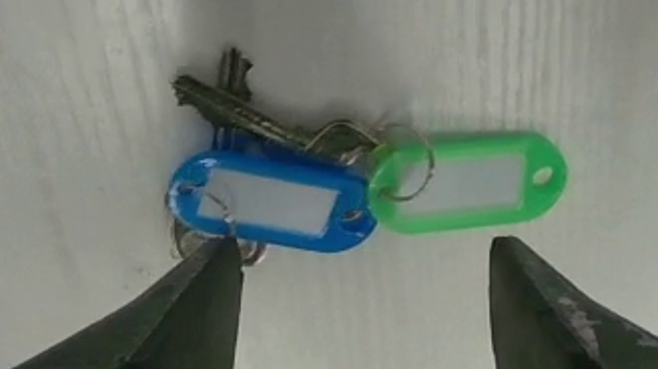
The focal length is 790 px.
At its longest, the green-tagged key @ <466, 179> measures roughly 4.7 centimeters.
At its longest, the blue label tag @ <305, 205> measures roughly 4.6 centimeters.
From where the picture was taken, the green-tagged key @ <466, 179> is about 18.5 centimeters away.
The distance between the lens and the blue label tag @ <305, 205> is 18.0 centimeters.
